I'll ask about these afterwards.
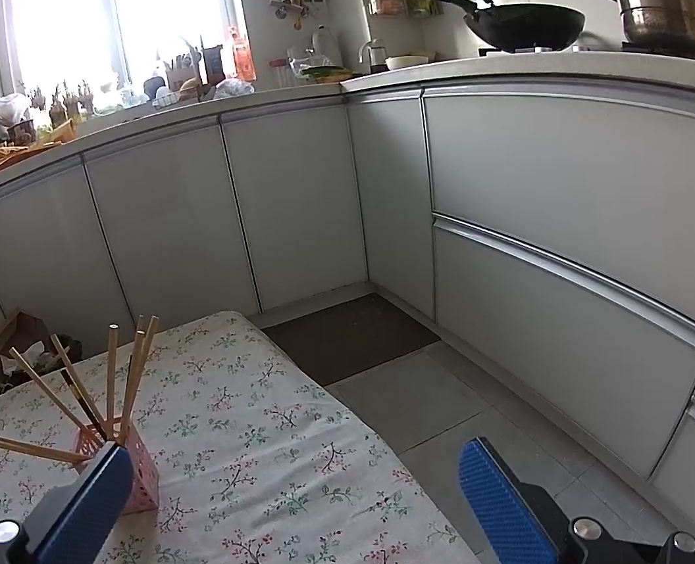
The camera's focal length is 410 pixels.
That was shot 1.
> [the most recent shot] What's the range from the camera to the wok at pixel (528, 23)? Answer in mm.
743mm
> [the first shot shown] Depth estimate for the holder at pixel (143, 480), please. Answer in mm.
370mm
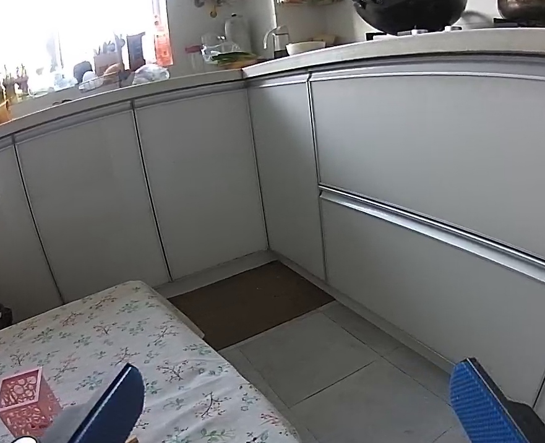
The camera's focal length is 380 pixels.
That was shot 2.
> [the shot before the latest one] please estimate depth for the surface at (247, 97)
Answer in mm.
1056mm
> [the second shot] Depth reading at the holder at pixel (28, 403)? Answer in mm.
360mm
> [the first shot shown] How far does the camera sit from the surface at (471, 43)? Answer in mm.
1279mm
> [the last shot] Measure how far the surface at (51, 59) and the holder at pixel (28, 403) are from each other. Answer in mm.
1638mm
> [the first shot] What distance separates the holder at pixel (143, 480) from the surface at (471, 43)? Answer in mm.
1606mm
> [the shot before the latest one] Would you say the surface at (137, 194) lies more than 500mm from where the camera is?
yep
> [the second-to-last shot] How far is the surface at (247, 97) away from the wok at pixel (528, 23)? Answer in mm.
778mm
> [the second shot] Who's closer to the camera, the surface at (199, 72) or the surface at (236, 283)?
the surface at (236, 283)
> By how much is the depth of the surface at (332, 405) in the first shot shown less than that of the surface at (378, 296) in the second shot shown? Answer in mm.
395mm
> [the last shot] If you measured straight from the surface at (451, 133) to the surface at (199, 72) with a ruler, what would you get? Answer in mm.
1344mm
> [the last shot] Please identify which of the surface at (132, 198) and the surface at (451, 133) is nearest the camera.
the surface at (451, 133)
